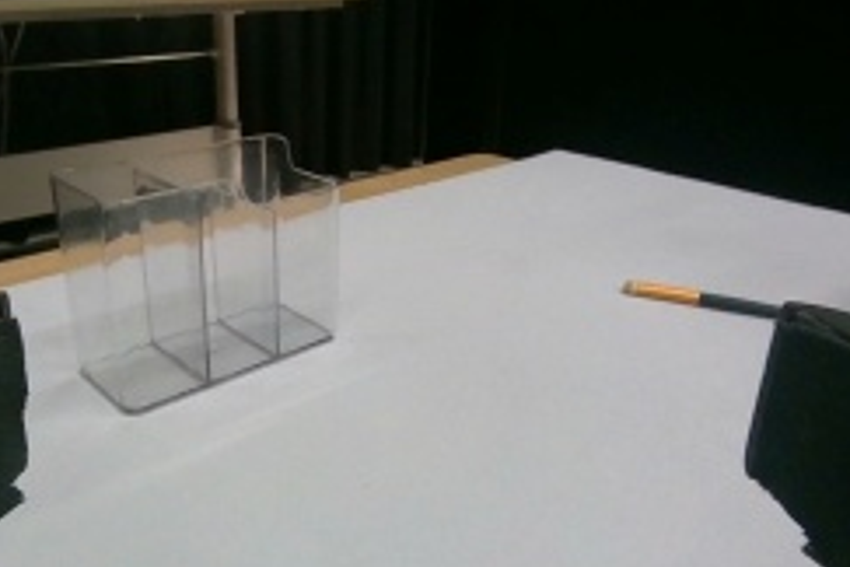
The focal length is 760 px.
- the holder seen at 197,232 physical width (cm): 13.4
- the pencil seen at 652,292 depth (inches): 18.3
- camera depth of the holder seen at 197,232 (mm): 334
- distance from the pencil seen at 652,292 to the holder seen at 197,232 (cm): 29.1
